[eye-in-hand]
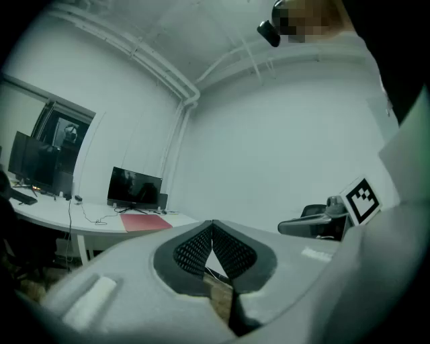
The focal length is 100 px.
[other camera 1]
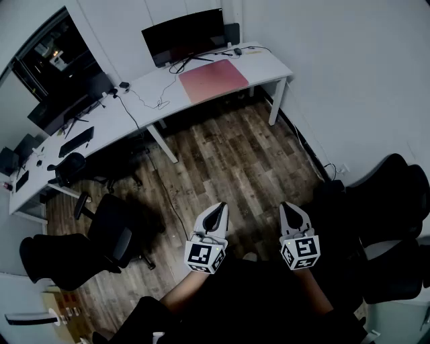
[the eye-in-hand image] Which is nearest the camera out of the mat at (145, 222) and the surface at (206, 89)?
the mat at (145, 222)
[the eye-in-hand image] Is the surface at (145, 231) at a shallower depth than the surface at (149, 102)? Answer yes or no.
yes
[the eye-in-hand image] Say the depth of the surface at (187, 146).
1.96 m
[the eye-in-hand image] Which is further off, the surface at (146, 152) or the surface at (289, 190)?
the surface at (146, 152)
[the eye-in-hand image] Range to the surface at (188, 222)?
1.13 m
